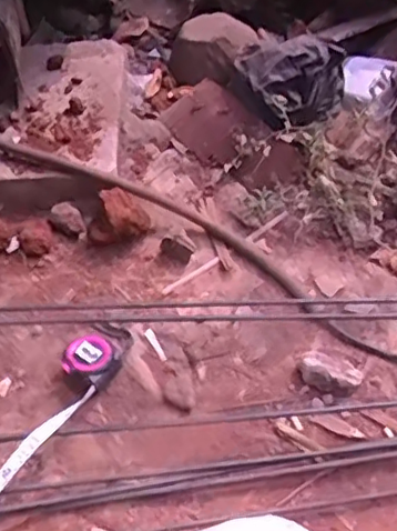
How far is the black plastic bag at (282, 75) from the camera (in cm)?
113.9
